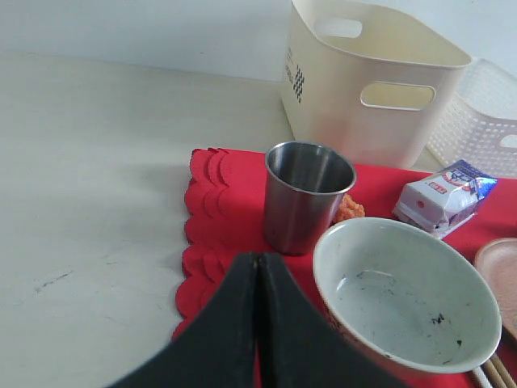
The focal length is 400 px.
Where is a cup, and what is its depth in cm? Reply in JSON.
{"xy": [306, 196], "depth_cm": 29.6}
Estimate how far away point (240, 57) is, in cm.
65.4
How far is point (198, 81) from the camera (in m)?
0.634
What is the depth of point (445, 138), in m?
0.509
